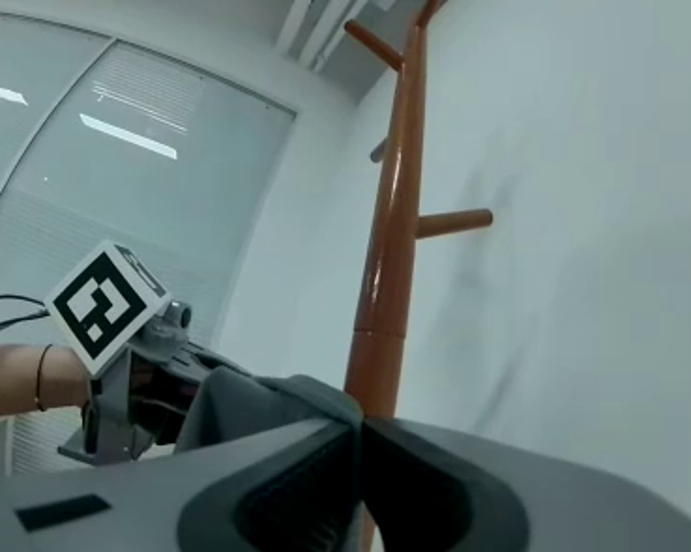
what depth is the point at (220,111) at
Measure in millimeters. Maybe 1062 millimeters.
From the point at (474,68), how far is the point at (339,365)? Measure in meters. Somewhere around 0.856 meters.
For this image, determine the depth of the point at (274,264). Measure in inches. It's about 41.0 inches away.
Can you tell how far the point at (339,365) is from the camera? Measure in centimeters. That's 66.2 centimeters.
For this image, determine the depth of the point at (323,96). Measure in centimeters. Estimated at 128.6 centimeters.
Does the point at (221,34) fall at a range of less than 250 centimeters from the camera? yes
